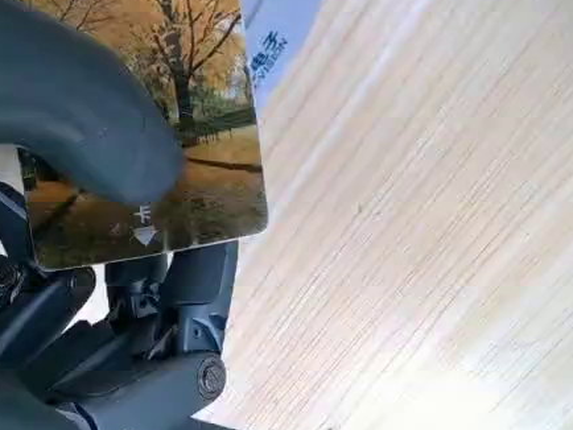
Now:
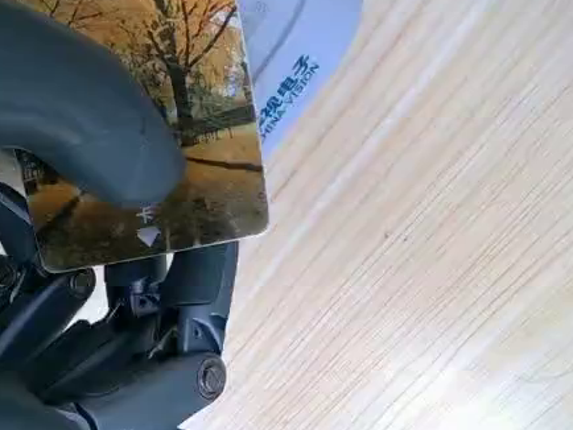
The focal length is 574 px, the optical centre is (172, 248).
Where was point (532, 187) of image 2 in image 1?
[493, 157]
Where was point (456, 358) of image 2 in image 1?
[435, 328]
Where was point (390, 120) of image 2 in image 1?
[355, 99]
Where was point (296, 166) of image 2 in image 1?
[272, 146]
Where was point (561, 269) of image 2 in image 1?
[527, 235]
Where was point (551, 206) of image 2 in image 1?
[511, 174]
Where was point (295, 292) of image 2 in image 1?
[277, 269]
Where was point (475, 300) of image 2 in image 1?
[449, 269]
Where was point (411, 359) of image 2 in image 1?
[393, 331]
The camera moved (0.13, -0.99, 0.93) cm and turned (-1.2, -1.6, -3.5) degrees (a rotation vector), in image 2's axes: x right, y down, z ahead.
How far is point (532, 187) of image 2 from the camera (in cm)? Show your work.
Same point in image 1: (493, 157)
Lens distortion: small
Without the rotation = (493, 157) rotated by (1.2, 1.6, 3.5) degrees = (521, 164)
Shift in y = 164 − 187 = -23 px
Pixels from centre = 164 − 248 = -84 px
Depth = (focal length × move down − pixels from centre × move ahead) / shift = (574 × (-0.99) − (-84) × 0.93) / (-23) = (-568.26 − (-78.12)) / (-23) = -490.14 / (-23) = 21.3 cm
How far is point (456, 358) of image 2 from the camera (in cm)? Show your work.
Same point in image 1: (435, 328)
Lens distortion: small
Without the rotation = (435, 328) rotated by (1.2, 1.6, 3.5) degrees = (449, 333)
Shift in y = 333 − 358 = -25 px
Pixels from centre = 333 − 248 = 85 px
Depth = (focal length × move down − pixels from centre × move ahead) / shift = (574 × (-0.99) − 85 × 0.93) / (-25) = (-568.26 − 79.05) / (-25) = -647.31 / (-25) = 25.9 cm
